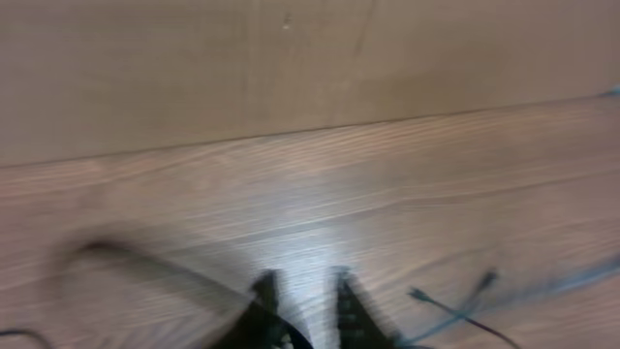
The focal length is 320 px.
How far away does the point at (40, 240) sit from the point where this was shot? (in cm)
42.5 centimeters
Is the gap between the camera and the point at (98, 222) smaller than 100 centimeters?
yes
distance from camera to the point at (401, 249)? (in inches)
19.6 inches
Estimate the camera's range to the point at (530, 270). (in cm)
51.5 centimeters
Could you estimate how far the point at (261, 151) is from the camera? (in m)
0.531 meters
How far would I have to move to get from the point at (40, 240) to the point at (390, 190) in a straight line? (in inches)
20.6 inches
